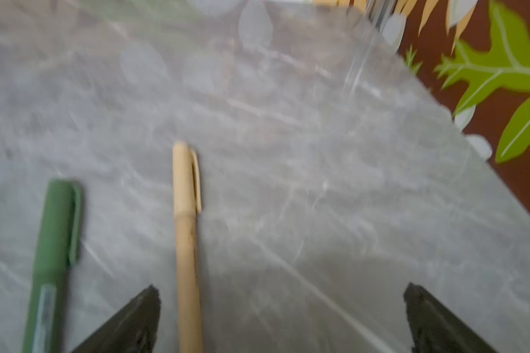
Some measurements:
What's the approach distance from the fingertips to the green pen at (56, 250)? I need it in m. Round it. 0.04 meters
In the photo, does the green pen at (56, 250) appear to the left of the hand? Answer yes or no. yes
